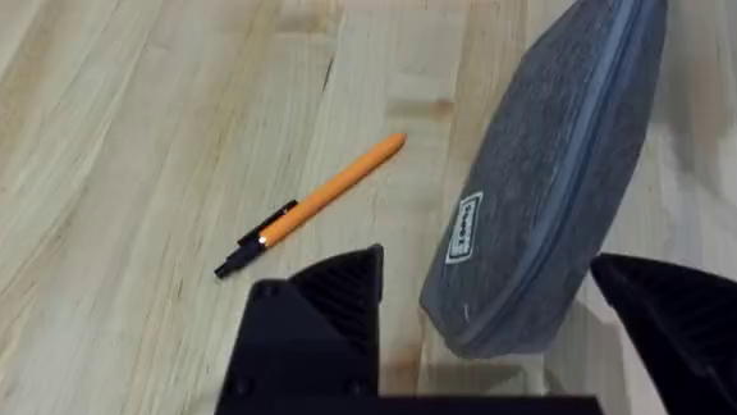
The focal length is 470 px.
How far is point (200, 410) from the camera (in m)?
0.253
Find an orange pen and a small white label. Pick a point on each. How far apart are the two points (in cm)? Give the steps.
Orange pen: at (294, 213), depth ~ 28.3 cm
Small white label: at (459, 249), depth ~ 23.9 cm
Offset in the image plane ~ 9.5 cm
Depth offset = 28.3 - 23.9 = 4.4 cm
Distance = sqrt(offset in the image plane**2 + depth offset**2) = sqrt(9.5**2 + 4.4**2) = 10.5 cm
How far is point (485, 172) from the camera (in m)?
0.250
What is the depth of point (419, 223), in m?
0.290
